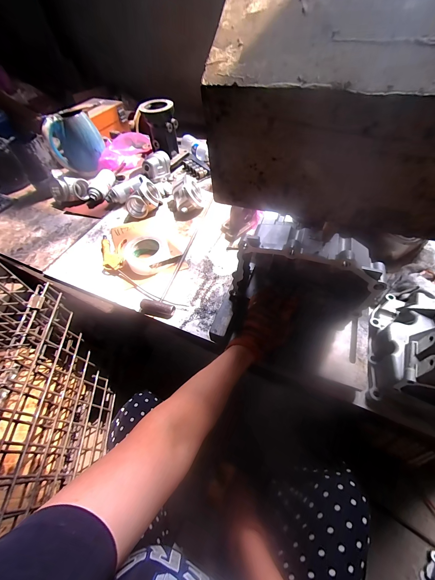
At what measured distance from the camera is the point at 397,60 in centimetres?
15.0

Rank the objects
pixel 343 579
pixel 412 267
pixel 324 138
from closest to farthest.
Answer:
pixel 324 138
pixel 343 579
pixel 412 267

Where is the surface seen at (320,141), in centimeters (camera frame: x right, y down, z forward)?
(8.0, -11.5, 18.4)

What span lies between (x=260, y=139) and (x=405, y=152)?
10.7 cm

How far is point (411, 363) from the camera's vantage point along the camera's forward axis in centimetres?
38.0

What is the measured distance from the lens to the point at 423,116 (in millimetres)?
151

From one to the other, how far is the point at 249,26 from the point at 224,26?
0.065 feet

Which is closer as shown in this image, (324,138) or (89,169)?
(324,138)

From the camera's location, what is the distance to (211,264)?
66.8 centimetres

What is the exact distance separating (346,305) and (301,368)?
151 millimetres

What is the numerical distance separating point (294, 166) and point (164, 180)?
804 millimetres

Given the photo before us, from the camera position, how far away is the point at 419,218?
8.24 inches

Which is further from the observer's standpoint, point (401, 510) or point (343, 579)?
point (401, 510)

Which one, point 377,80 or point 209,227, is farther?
point 209,227

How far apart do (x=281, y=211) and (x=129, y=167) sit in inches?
40.51

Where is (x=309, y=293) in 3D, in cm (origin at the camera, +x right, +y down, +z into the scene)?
(18.8, 0.7, 48.1)

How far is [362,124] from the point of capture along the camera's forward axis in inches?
6.54

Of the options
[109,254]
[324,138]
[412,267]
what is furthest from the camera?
[109,254]

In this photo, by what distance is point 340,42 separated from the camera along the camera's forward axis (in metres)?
0.160

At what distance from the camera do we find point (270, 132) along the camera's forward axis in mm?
191

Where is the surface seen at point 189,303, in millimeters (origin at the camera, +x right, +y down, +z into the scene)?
(-70, 34, 592)

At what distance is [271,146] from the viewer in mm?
200

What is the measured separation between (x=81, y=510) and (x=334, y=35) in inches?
15.45
